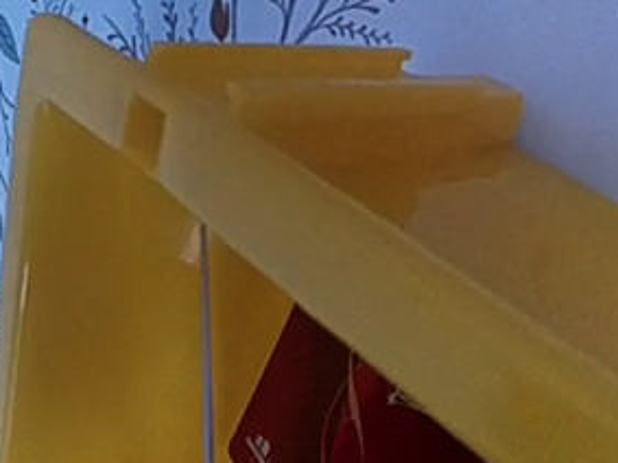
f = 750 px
Input: So how far away from us is point (326, 361) in this picture?
Options: 70 mm | 147 mm | 650 mm | 309 mm
Output: 147 mm
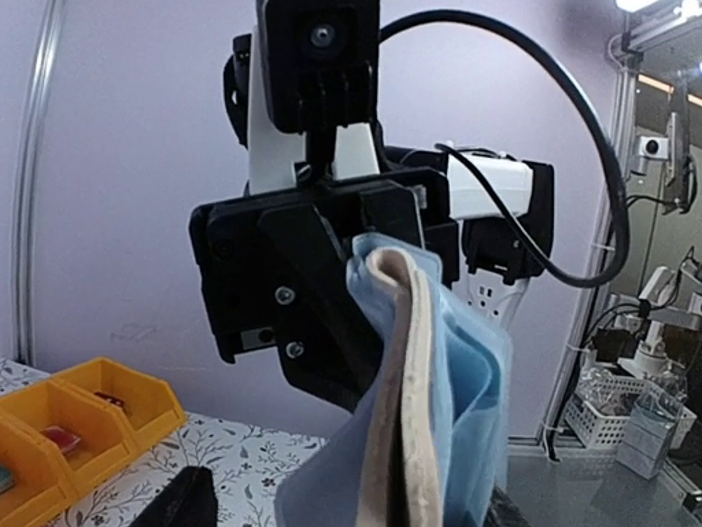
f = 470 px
Input: So how far away from us is point (81, 184) in this picture?
Options: 341 mm | 1527 mm | 161 mm | 722 mm
Output: 722 mm
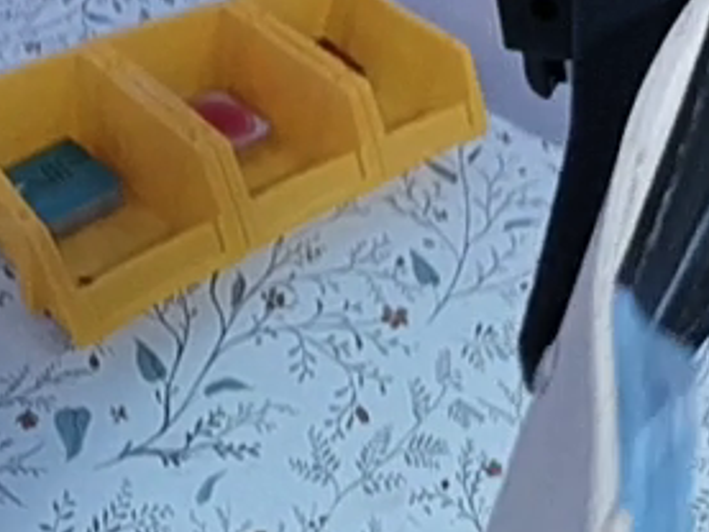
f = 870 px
Input: So how far away from us is point (218, 262) in this picture?
Options: 498 mm | 273 mm
Output: 498 mm
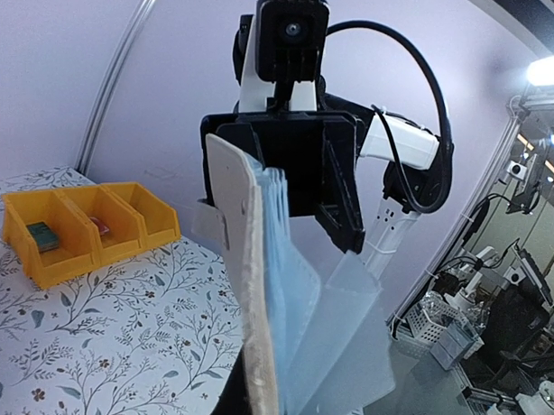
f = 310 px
Input: So how far away from us is point (140, 68) in this picture?
Options: 1404 mm | 716 mm | 365 mm
Output: 716 mm
